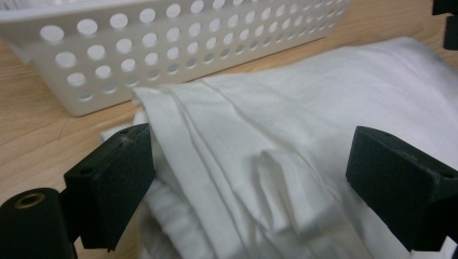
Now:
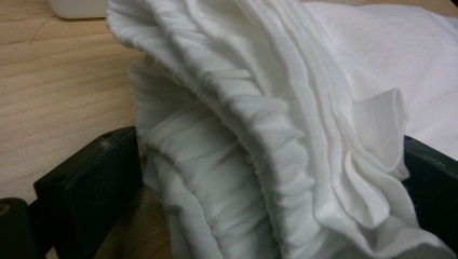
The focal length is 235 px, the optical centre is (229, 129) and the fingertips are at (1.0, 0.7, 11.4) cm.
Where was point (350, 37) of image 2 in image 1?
[294, 90]
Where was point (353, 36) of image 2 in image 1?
[297, 89]
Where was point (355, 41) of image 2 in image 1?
[299, 93]
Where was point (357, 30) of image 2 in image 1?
[299, 85]
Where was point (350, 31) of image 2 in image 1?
[294, 86]
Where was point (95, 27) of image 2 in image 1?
[100, 116]
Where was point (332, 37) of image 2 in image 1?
[279, 90]
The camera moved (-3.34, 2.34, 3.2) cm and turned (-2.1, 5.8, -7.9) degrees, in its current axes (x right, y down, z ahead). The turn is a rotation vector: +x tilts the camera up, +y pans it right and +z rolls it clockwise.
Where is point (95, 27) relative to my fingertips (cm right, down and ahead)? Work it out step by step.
In image 1: (100, 116)
Lens distortion: small
Corrected for the turn = (100, 116) rotated by (2.1, -5.8, 7.9) degrees = (70, 86)
Disparity in y = 86 - 27 = 59 px
Pixels from centre = 86 - 129 = -43 px
Depth = (focal length * move down - pixels from centre * move ahead) / disparity = (235 * 2.34 - (-43) * 3.2) / 59 = (549.9 - (-137.6)) / 59 = 687.5 / 59 = 11.7 cm
Right of the camera = (x - centre x) * depth / focal length = (95 - 229) * 11.7 / 235 = -6.7 cm
Down from the camera = (y - centre y) * depth / focal length = (27 - 129) * 11.7 / 235 = -5.1 cm
From the fingertips = (right, down, depth) - fingertips = (-6.7, -5.1, 11.7) - (1.0, 0.7, 11.4) = (-7.7, -5.8, 0.3) cm
Is that point where the fingertips would close? no
